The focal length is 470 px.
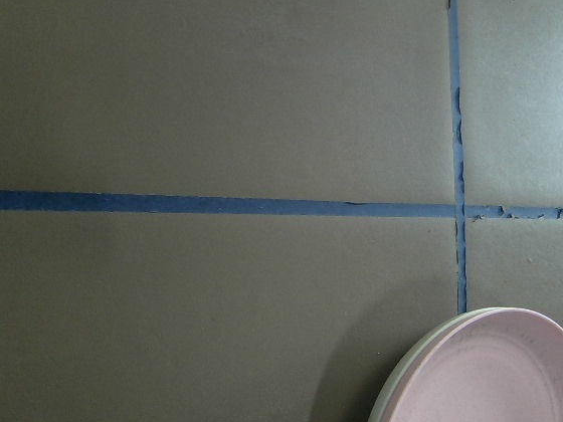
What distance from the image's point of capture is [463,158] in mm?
373

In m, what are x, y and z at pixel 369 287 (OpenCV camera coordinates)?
(0.062, 0.054, 0.327)

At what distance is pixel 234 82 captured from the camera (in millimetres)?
294

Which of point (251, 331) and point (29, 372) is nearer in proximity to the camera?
point (29, 372)

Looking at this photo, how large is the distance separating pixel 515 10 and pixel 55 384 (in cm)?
45.0

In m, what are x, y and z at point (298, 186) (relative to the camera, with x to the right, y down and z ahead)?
(0.011, -0.016, 0.308)

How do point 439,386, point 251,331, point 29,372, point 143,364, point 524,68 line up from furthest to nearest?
1. point 524,68
2. point 439,386
3. point 251,331
4. point 143,364
5. point 29,372

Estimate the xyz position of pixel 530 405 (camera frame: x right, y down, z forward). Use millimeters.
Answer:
(198, 155, 365)

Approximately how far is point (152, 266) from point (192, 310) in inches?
1.39

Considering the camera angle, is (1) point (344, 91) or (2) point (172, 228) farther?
(1) point (344, 91)

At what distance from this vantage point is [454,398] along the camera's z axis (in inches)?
13.17

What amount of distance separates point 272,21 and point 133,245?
6.65 inches

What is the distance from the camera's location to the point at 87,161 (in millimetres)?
256

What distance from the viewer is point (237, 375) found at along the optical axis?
28.3cm

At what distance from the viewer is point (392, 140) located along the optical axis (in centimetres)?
34.3

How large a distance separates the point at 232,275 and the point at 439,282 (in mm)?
166

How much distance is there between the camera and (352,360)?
1.042ft

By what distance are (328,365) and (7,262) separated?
19.9cm

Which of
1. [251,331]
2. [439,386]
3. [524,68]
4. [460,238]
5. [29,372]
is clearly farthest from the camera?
[524,68]

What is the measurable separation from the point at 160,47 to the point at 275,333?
187 mm

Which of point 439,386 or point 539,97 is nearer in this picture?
point 439,386

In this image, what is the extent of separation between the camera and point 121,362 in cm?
25.6

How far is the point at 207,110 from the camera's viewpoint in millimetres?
286
